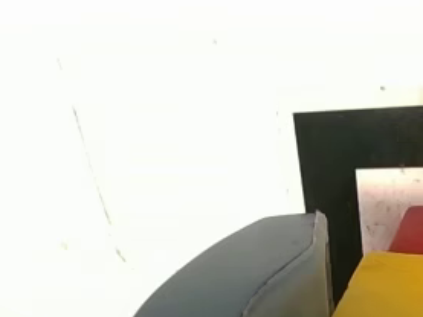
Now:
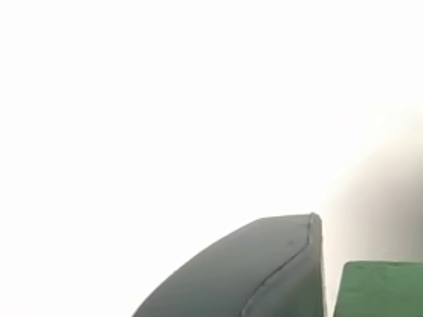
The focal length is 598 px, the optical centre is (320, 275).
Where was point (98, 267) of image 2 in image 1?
out of view
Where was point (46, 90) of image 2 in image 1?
out of view
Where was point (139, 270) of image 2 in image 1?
out of view
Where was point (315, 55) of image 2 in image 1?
out of view
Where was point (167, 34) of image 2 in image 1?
out of view
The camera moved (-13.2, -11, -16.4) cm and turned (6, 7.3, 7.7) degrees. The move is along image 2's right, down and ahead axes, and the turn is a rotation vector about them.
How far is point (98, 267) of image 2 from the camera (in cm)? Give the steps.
Match in image 1: out of view, so can't triangulate
Estimated depth ≈ 33.7 cm
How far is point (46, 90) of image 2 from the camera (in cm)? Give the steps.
Match in image 1: out of view, so can't triangulate
Estimated depth ≈ 30.2 cm
